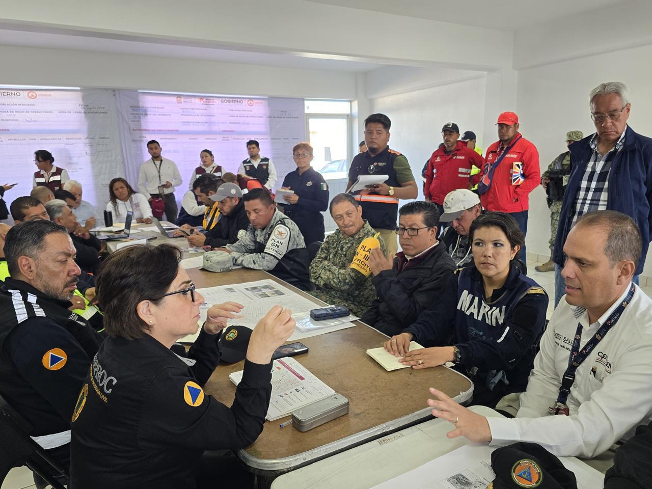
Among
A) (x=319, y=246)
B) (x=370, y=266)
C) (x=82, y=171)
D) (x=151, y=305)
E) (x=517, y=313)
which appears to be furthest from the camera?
(x=82, y=171)

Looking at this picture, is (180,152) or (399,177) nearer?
(399,177)

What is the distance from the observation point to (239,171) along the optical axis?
7645mm

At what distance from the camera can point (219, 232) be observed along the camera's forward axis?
13.4ft

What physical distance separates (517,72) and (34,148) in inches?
281

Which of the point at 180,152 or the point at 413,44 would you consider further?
the point at 180,152

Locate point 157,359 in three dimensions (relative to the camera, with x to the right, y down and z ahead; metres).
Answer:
(-0.41, 0.28, 1.04)

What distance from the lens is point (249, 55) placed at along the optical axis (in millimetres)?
6922

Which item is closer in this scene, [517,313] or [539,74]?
[517,313]

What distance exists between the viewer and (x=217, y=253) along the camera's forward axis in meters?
2.93

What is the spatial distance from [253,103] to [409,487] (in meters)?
7.94

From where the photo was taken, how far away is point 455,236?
2928 mm

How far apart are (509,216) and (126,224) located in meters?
3.69

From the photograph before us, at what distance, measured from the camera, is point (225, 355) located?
1.57 metres

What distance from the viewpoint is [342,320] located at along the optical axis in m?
1.92

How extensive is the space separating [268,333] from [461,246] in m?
2.01

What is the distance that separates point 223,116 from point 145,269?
289 inches

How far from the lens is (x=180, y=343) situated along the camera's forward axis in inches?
70.1

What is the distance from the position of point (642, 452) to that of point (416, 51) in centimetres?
504

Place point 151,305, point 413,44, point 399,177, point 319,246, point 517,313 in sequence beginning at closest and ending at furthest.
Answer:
point 151,305 → point 517,313 → point 319,246 → point 399,177 → point 413,44

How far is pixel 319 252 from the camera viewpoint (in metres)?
2.91

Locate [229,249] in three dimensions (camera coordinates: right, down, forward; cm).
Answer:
(-75, 4, 334)

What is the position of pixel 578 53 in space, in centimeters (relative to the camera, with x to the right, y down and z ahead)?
(291, -220, 497)
